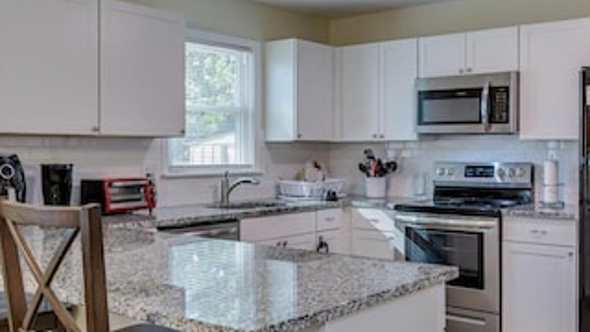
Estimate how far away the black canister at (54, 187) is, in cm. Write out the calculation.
Edges: (56, 163), (56, 205)
Physical span ≈ 22.6 cm
Span in pixels = 205 - 163 = 42 px
Focal length ≈ 650 px
Depth = focal length · physical span / span in pixels = 650 · 22.6 / 42 = 349.8 cm
